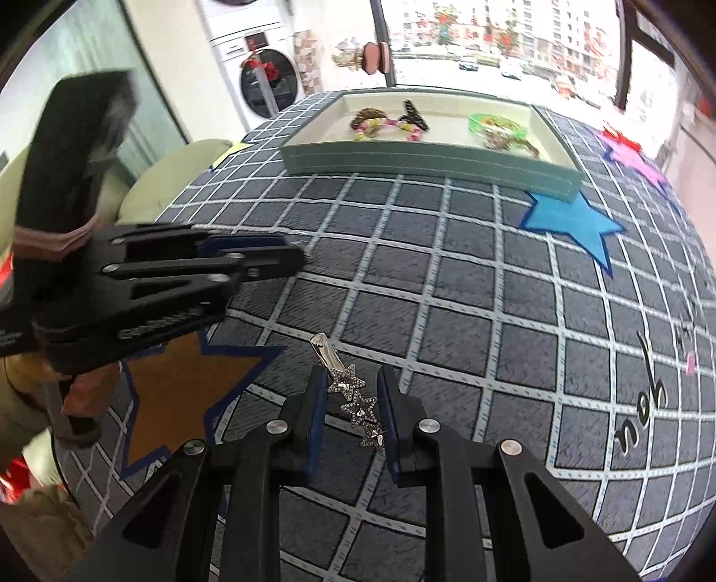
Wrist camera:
Estimate the distance between the camera and the table seen at column 415, row 228. Answer in metres. Leave out the unit. Don't guess: give unknown if it isn't shown.

0.186

Can you see a silver star hair clip? (yes/no)

Yes.

